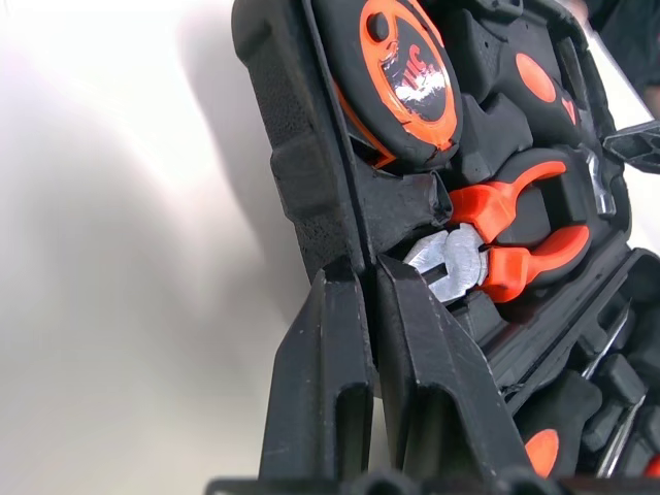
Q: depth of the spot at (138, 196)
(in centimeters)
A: approximately 11.0cm
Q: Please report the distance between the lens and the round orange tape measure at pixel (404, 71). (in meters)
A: approximately 0.108m
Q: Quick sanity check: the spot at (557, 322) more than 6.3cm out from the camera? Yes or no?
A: yes
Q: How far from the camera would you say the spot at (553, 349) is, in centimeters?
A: approximately 14.5cm
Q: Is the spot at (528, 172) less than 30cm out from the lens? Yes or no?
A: yes
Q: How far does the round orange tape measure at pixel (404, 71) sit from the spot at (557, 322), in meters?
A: approximately 0.106m
